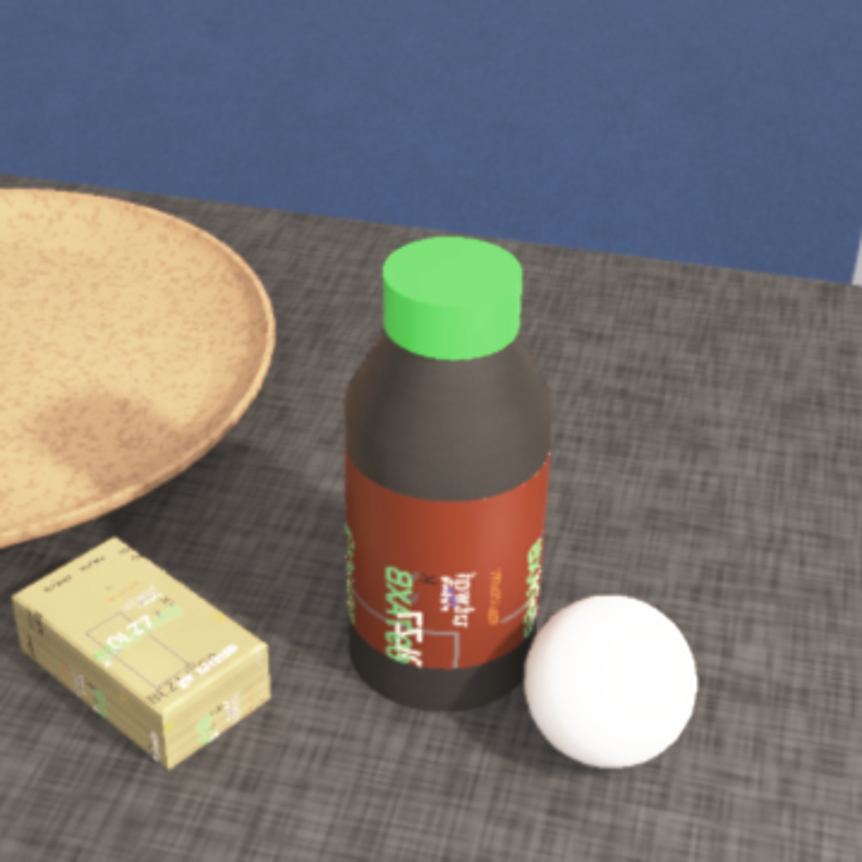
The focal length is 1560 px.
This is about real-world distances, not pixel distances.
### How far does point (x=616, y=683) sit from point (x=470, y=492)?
approx. 5cm

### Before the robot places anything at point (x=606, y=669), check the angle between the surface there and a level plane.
approx. 39°

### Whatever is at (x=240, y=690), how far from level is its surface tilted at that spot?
approx. 90°

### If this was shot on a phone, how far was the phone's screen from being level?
approx. 54°

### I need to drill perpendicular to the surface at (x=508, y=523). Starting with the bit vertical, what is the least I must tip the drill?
approx. 90°

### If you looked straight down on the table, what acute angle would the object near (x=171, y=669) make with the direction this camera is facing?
approx. 48°

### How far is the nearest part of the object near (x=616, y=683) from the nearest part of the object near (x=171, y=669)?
approx. 6cm

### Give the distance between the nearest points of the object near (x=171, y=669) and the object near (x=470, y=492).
approx. 2cm

